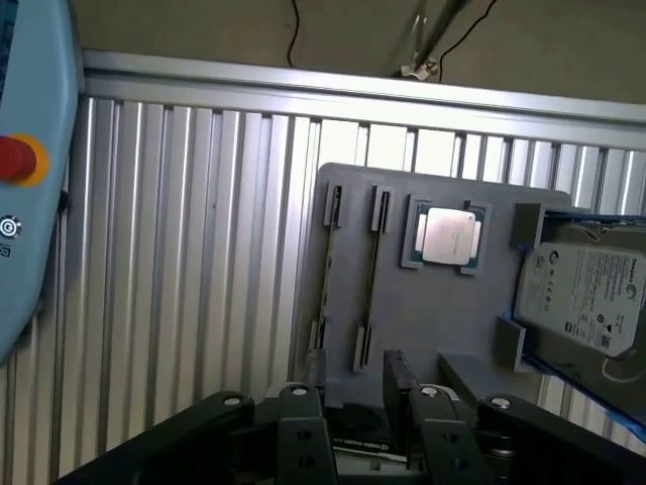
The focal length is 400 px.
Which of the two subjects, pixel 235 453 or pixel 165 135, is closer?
pixel 235 453

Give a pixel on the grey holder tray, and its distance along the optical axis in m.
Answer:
[444,313], 0.327 m

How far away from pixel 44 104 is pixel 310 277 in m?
0.229

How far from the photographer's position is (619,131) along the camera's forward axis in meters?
0.326

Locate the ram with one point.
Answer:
(325, 271)

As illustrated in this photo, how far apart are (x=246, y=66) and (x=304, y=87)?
4.9 cm

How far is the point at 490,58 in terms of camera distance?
1.152 meters

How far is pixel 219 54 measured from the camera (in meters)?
1.143

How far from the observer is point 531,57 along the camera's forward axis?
1154mm

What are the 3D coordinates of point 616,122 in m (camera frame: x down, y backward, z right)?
(-0.103, -0.326, 0.244)

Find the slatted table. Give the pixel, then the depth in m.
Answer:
(183, 253), 0.330 m

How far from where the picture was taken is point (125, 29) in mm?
1140

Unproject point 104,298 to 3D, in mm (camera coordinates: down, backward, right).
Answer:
(43, -332, -183)

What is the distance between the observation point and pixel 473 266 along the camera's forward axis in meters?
0.313

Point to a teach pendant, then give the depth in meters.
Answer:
(30, 172), 0.278 meters

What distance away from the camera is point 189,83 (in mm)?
320

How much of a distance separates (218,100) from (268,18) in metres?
0.977

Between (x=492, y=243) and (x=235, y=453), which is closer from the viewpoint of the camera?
(x=235, y=453)

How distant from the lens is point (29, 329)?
1.093 feet

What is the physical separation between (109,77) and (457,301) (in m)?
0.338
